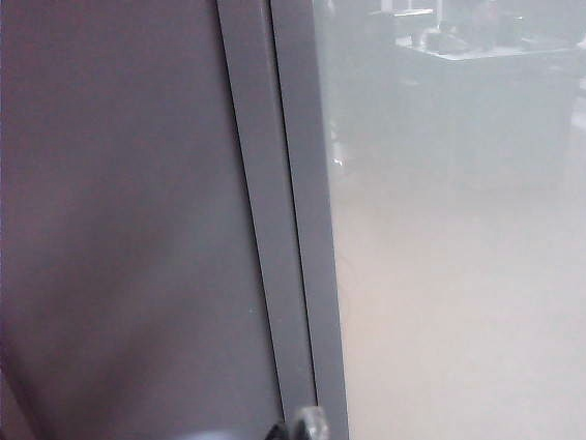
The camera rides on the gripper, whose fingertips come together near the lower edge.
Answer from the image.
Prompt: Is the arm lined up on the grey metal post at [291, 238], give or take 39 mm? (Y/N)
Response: N

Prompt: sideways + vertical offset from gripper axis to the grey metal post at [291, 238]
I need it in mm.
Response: Left: 28 mm and down: 87 mm

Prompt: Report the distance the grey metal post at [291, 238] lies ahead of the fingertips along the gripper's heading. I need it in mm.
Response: Around 223 mm

